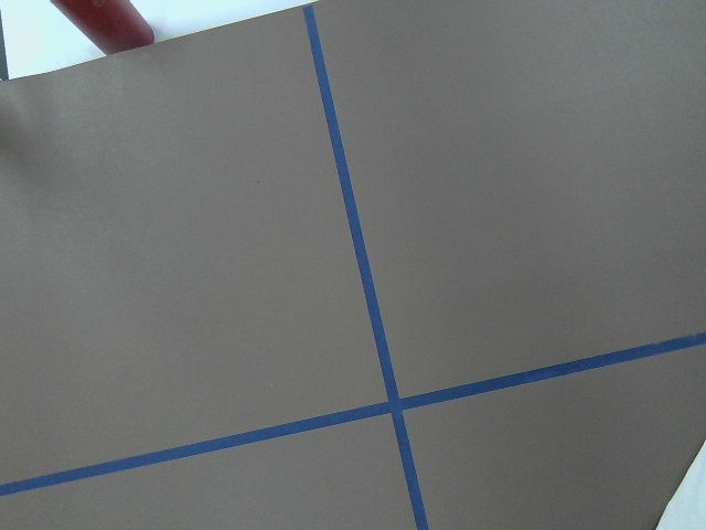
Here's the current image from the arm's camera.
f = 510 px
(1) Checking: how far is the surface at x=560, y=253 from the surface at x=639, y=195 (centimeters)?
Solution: As the crow flies, the surface at x=560, y=253 to the surface at x=639, y=195 is 8.8 centimeters.
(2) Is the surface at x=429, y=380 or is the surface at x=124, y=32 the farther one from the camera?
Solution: When the surface at x=429, y=380 and the surface at x=124, y=32 are compared by camera distance, the farther is the surface at x=124, y=32.
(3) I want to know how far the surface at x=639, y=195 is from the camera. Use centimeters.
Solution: Relative to the camera, the surface at x=639, y=195 sits at a depth of 46.4 centimeters.
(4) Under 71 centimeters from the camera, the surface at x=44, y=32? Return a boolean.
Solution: True
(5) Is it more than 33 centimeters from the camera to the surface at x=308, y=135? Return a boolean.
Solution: True
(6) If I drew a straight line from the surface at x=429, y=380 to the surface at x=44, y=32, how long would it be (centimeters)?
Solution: The actual distance between the surface at x=429, y=380 and the surface at x=44, y=32 is close to 54.7 centimeters.
